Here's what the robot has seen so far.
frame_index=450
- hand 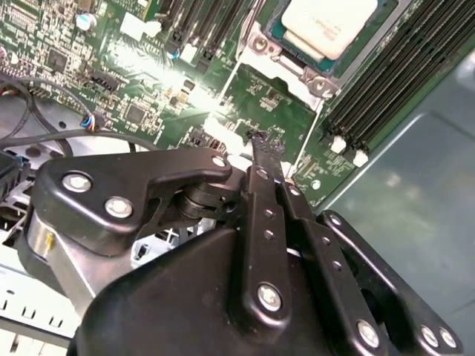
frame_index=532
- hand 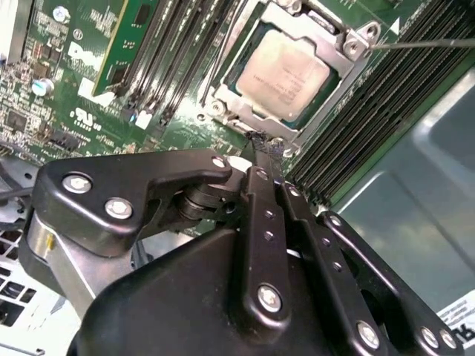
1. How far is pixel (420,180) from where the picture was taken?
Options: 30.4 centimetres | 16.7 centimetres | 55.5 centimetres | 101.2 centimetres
16.7 centimetres
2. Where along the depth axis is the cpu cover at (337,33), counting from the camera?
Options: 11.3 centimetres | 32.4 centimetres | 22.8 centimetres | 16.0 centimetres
16.0 centimetres
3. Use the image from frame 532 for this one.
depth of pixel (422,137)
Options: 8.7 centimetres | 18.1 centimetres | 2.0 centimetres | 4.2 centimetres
18.1 centimetres
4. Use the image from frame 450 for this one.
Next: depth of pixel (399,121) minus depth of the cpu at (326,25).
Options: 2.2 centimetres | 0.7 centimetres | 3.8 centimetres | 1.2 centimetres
3.8 centimetres
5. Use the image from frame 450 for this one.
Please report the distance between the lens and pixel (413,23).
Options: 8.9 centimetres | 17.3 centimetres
17.3 centimetres
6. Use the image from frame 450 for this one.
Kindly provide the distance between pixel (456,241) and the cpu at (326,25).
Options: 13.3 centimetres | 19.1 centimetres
13.3 centimetres
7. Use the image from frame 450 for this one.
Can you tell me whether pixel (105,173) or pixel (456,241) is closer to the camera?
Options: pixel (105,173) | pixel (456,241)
pixel (105,173)
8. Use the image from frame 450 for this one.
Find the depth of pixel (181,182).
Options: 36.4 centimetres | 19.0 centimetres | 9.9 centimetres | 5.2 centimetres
9.9 centimetres
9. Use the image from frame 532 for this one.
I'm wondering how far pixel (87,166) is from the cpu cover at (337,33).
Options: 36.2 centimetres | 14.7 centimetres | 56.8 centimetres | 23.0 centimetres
14.7 centimetres
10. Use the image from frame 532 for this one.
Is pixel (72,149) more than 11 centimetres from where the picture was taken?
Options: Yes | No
Yes
